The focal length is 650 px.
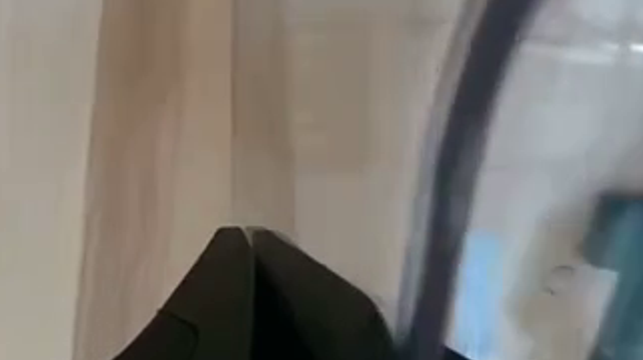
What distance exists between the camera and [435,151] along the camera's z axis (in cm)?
22.5

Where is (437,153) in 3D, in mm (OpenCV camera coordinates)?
(37, -9, 226)

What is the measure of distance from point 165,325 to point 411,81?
15.8 centimetres

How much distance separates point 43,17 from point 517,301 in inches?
7.59

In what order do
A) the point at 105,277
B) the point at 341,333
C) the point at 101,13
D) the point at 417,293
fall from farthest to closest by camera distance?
the point at 417,293 → the point at 105,277 → the point at 101,13 → the point at 341,333

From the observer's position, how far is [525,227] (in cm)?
24.4

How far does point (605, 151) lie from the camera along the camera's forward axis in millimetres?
241

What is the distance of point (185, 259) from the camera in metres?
0.21

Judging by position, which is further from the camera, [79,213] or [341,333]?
[79,213]

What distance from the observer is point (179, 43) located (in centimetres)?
19.0

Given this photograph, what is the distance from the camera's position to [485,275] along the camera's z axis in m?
0.25

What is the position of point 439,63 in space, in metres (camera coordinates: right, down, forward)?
(0.036, -0.037, 0.214)

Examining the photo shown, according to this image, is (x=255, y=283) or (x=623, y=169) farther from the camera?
(x=623, y=169)

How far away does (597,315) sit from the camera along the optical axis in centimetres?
26.7

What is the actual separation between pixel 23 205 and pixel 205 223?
0.06m

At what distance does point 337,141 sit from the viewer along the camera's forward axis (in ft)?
0.70

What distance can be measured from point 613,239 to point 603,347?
0.05 m

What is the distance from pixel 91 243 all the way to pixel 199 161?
45 millimetres

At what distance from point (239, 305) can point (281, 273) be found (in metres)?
0.01

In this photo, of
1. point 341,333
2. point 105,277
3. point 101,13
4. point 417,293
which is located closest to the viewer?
point 341,333

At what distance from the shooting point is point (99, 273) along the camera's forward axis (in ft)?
0.69

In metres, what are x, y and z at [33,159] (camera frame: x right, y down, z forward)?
(-0.090, -0.006, 0.190)

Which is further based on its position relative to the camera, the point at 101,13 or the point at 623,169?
the point at 623,169
